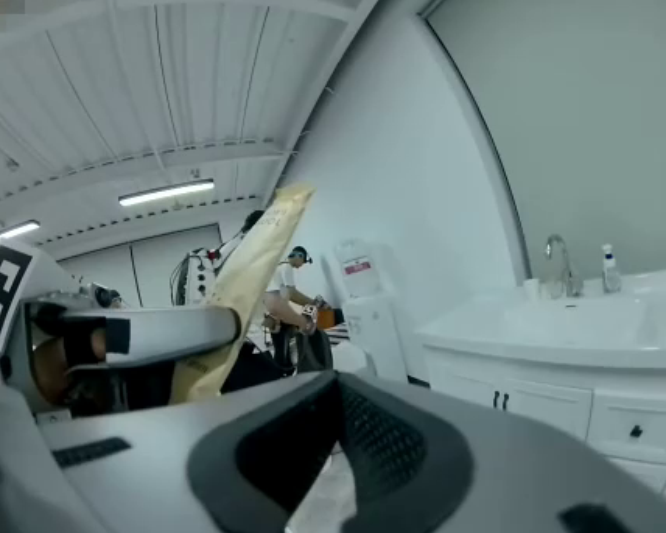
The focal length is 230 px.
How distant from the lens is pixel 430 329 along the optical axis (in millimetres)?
851

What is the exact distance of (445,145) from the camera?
1.047 m

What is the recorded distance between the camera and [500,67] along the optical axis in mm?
763

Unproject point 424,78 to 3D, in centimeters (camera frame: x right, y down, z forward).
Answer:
(48.2, -103.1, 101.8)

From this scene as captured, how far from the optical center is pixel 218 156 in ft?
7.768

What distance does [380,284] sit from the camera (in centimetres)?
184.1

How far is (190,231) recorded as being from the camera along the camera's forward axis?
3.875 meters

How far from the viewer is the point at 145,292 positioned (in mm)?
3493

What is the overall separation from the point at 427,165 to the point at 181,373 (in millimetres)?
1378

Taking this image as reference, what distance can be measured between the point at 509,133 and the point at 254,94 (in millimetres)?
2008

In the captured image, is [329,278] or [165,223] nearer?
[329,278]

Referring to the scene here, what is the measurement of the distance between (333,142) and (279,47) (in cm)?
90.7

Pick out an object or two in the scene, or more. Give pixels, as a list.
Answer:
- counter [588, 323]

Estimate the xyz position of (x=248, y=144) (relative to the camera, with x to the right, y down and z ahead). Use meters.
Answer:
(-1.017, -1.428, 2.521)

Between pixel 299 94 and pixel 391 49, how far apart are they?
1.077 metres

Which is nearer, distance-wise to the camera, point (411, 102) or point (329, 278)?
point (411, 102)

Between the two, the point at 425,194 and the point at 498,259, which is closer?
the point at 498,259

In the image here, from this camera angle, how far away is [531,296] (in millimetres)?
747
